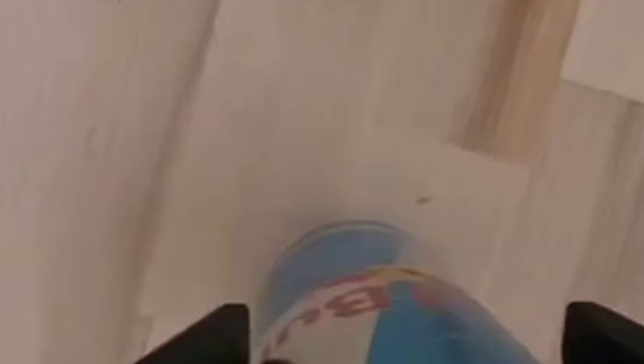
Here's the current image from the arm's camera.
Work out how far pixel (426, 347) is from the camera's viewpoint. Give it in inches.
3.4 in
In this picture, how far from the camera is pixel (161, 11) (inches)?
7.1 in
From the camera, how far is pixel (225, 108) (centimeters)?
18.3 cm
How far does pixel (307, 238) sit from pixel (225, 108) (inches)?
1.6 in
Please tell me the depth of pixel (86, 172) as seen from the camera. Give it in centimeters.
18.1 cm
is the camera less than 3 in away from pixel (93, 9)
no
